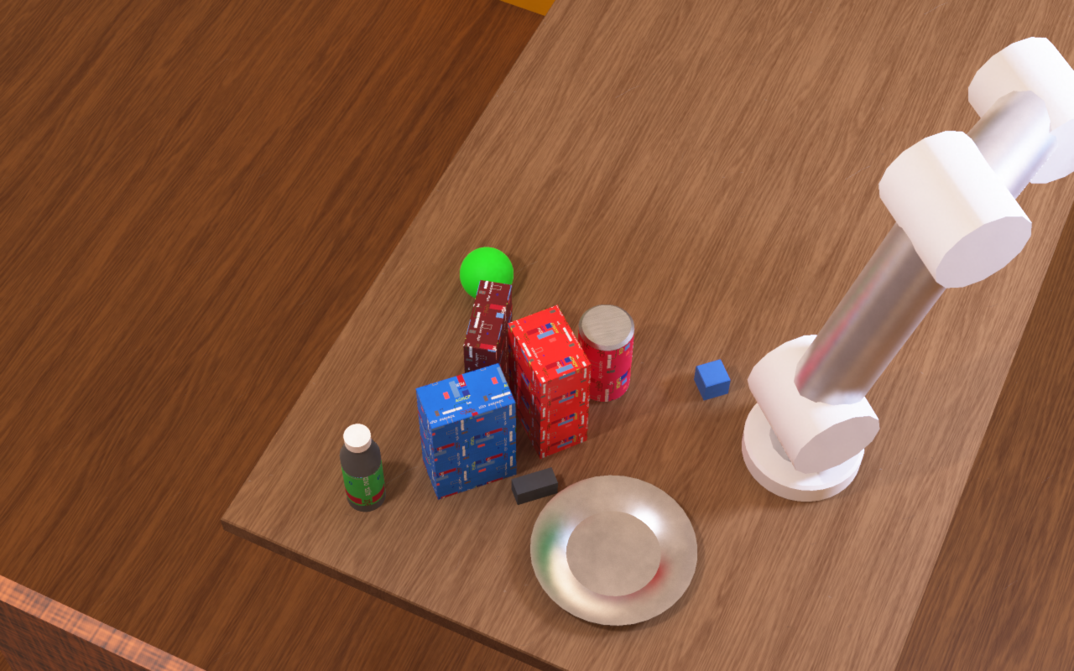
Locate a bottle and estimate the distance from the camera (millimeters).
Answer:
[362,470], 1980 millimeters

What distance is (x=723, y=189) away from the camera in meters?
2.332

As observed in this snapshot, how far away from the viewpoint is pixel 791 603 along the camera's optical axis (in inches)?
78.63

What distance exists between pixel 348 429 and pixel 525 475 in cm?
22.7

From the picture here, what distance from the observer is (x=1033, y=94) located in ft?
6.176

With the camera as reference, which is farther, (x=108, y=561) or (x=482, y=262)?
(x=108, y=561)

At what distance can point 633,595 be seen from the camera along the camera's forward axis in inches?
78.54

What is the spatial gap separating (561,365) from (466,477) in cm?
18.9

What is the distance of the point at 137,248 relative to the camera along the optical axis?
340.2 centimetres

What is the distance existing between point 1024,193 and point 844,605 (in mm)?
669

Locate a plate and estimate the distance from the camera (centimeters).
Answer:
(613, 550), 202.9 centimeters

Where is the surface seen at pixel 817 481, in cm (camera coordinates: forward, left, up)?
(204.6, -32.7, -17.0)

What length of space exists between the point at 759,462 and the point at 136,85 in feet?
6.663

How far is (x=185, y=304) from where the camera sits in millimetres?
3329

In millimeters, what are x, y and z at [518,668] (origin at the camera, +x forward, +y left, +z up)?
(2920, 30, -554)

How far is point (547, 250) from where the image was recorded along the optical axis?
2.275 m

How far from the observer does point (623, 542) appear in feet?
6.677

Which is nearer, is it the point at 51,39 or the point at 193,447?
the point at 193,447

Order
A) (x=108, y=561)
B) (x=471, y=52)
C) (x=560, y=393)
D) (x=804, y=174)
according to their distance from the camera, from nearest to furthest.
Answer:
(x=560, y=393)
(x=804, y=174)
(x=108, y=561)
(x=471, y=52)
